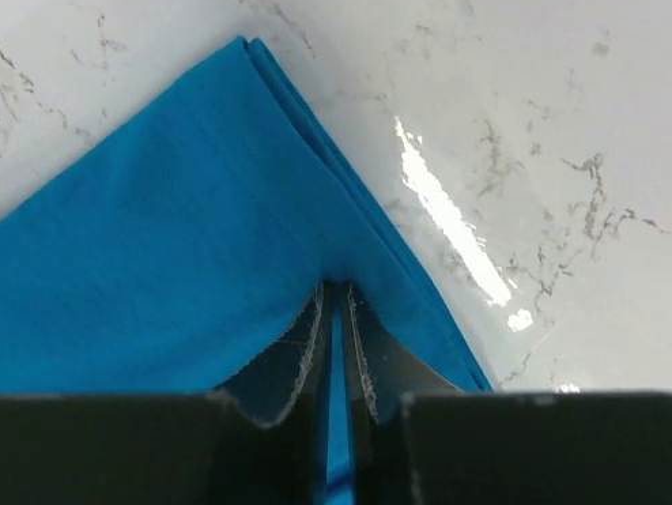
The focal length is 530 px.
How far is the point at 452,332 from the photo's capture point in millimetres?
157

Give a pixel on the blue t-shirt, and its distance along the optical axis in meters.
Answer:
[182,237], 0.147 meters

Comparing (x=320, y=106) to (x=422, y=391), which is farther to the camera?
(x=320, y=106)

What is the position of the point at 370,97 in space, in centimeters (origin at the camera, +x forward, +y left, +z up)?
(13.6, -0.9, 4.0)

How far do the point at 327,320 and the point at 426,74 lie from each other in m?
0.068

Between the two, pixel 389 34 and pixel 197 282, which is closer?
pixel 389 34

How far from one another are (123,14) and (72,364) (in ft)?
0.328

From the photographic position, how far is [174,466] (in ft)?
0.105

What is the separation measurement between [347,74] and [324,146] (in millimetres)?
19

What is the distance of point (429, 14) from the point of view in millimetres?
130

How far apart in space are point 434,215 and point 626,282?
0.202ft

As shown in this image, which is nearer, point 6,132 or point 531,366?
point 6,132

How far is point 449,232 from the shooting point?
14.9cm

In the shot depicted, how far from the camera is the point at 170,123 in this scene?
13.5 cm

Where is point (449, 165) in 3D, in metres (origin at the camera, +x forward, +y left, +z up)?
(0.143, -0.031, 0.024)

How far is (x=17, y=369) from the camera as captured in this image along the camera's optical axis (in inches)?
6.25

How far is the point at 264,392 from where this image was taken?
0.260 ft

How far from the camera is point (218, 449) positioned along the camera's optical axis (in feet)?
0.107
